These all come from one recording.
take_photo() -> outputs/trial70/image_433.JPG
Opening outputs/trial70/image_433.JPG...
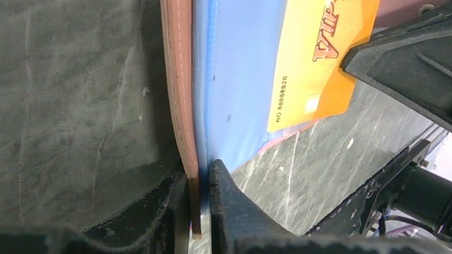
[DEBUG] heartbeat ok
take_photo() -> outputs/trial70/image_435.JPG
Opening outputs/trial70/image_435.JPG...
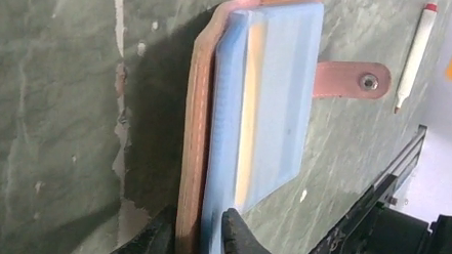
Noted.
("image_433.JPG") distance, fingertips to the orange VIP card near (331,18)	8.6 cm.
